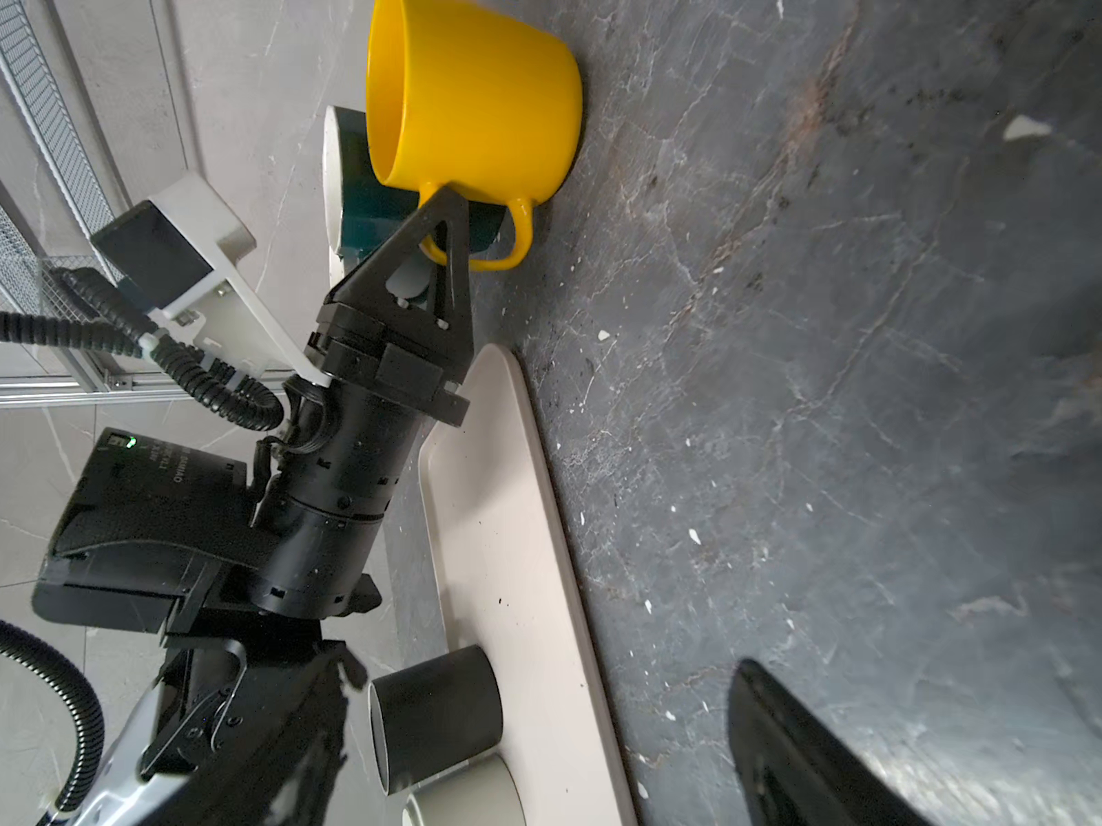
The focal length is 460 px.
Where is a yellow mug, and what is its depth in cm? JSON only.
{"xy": [476, 90], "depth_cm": 21.4}
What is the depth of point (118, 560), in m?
0.178
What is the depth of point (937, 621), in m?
0.128
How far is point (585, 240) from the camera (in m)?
0.256
